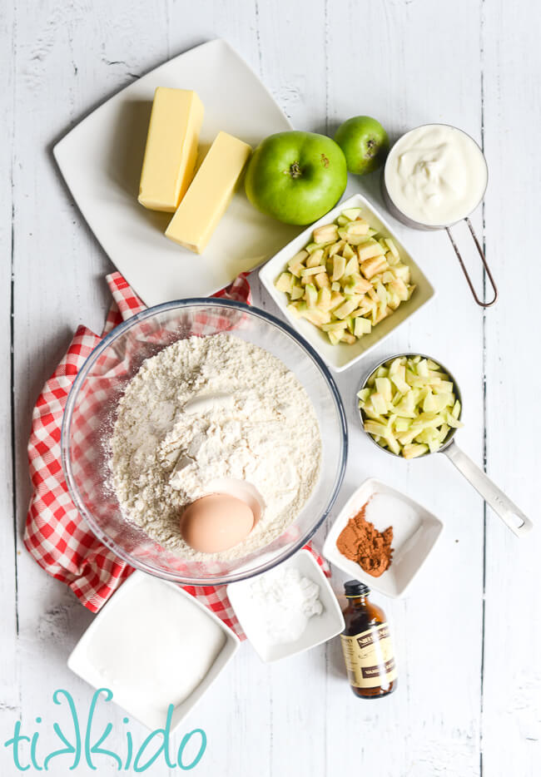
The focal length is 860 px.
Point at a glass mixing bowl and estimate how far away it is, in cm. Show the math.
Pixel: (101, 421)
Edges: (67, 481), (329, 373)
Apparent span = √((329 − 67)² + (481 − 373)²) = 283 px
Actual span ≈ 23.6 cm
Depth = focal length × actual span / apparent span = 860 × 23.6 / 283 = 71.7 cm
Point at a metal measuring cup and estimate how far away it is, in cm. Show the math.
Pixel: (446, 227)
Edges: (399, 137), (491, 304)
Apparent span = √((491 − 399)² + (304 − 137)²) = 191 px
Actual span ≈ 16.3 cm
Depth = focal length × actual span / apparent span = 860 × 16.3 / 191 = 73.4 cm
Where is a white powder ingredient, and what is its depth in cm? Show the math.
Pixel: (214, 438)
Edges: (112, 470), (312, 407)
Apparent span = √((312 − 112)² + (470 − 407)²) = 210 px
Actual span ≈ 16.6 cm
Depth = focal length × actual span / apparent span = 860 × 16.6 / 210 = 68.0 cm
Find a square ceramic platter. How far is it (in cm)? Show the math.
Pixel: (121, 162)
Edges: (151, 304), (193, 50)
Apparent span = √((193 − 151)² + (304 − 50)²) = 257 px
Actual span ≈ 22.4 cm
Depth = focal length × actual span / apparent span = 860 × 22.4 / 257 = 75.0 cm
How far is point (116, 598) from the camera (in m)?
0.730
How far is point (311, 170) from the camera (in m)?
0.703
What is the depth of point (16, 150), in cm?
76.4
